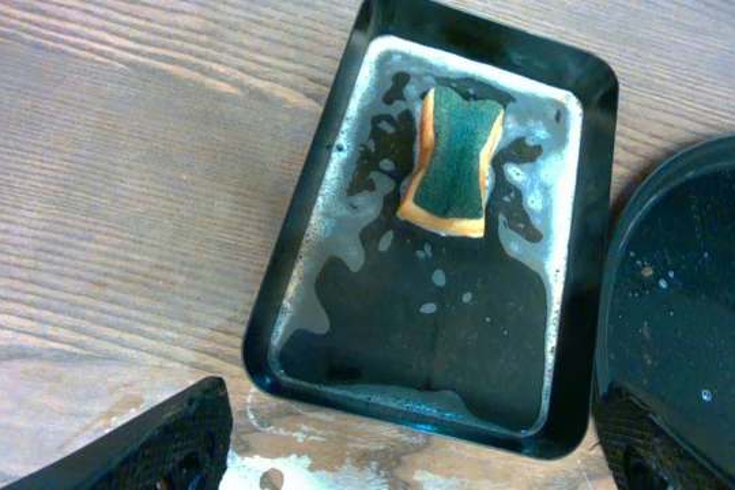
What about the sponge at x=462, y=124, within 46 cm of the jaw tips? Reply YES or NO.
YES
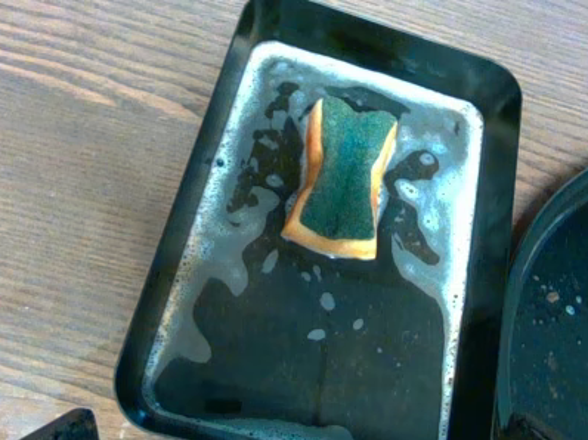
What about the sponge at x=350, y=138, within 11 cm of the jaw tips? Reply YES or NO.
NO
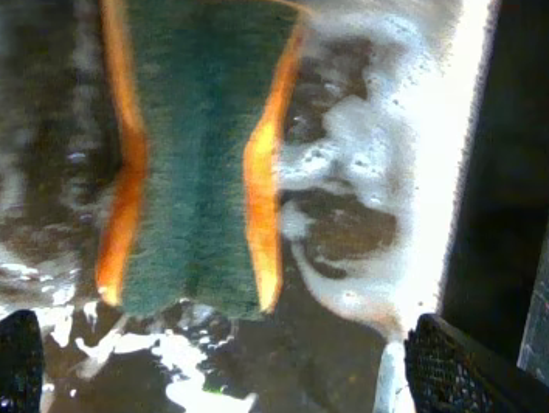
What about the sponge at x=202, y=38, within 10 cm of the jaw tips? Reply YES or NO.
YES
